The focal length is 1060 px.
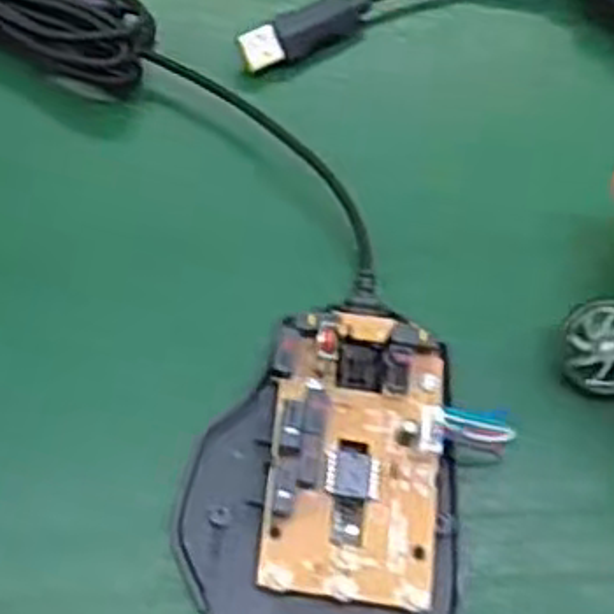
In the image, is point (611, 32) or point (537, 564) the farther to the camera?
point (611, 32)

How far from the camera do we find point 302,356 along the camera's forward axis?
0.974 feet

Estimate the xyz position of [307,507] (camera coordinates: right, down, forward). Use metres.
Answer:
(0.000, 0.053, 0.283)

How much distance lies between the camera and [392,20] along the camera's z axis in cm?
36.0

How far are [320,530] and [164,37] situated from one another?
0.553ft

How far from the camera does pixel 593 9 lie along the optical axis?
0.364 m

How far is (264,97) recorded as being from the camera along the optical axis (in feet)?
1.132

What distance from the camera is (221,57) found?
34.8 centimetres

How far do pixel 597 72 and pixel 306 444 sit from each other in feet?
0.564

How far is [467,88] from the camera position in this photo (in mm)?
354

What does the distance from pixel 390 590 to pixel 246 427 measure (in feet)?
0.189

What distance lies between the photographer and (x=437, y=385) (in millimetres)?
301

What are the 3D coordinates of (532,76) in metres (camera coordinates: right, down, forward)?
(0.074, -0.077, 0.359)

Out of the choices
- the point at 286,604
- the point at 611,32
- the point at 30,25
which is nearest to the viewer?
the point at 286,604

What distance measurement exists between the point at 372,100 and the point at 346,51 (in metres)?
0.020

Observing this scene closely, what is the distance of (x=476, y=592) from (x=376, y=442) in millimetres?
46

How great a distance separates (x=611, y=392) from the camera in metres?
0.304

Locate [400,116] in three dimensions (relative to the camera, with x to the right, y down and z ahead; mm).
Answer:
(30, -62, 349)

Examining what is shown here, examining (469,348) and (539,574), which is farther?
(469,348)

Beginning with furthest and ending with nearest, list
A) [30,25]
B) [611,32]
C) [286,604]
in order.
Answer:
[611,32] > [30,25] > [286,604]

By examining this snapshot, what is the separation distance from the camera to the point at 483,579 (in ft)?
0.938

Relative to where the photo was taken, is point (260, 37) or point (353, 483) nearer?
point (353, 483)

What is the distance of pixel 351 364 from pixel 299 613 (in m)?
0.070
